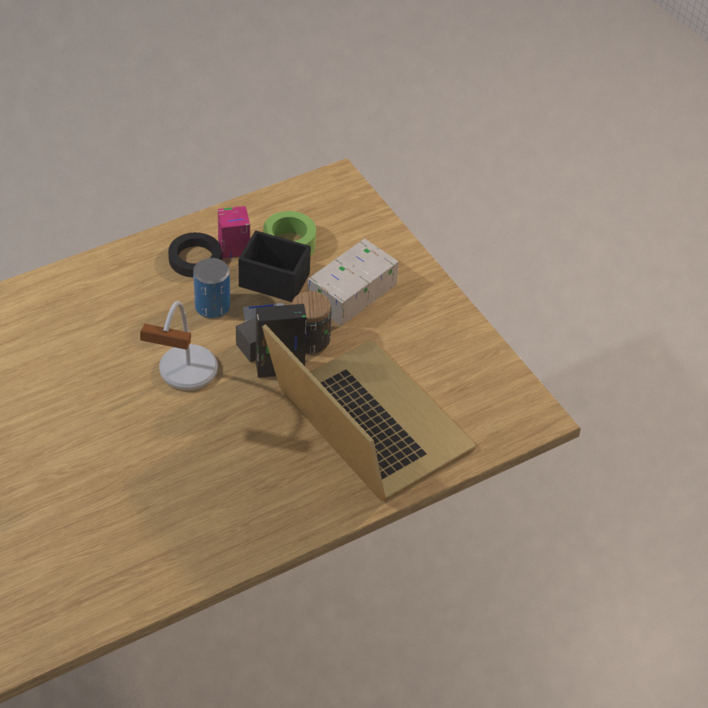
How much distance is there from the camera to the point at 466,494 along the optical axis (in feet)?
13.64

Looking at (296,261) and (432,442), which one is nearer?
(432,442)

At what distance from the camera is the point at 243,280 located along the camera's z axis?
3337 mm

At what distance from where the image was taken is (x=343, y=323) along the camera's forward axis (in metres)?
3.30

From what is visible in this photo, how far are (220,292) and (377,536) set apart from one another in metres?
1.06

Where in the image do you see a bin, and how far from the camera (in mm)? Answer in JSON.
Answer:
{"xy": [274, 266], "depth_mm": 3398}

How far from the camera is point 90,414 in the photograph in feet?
10.19

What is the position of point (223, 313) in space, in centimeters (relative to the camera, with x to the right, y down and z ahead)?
(-27.1, -8.4, 328.9)

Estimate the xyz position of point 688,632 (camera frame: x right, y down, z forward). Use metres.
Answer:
(0.823, 0.686, 3.907)

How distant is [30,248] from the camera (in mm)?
4691

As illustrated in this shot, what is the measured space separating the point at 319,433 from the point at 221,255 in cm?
52.7

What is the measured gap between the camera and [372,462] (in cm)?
288.7

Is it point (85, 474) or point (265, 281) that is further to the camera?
point (265, 281)

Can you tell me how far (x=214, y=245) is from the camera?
3403 millimetres

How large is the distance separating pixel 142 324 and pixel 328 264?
406 millimetres

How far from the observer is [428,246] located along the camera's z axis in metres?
4.78

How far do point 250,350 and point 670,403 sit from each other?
1.64 m

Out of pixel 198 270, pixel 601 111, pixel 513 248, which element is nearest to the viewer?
pixel 198 270

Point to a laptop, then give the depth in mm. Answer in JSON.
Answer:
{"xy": [378, 408], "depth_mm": 3133}
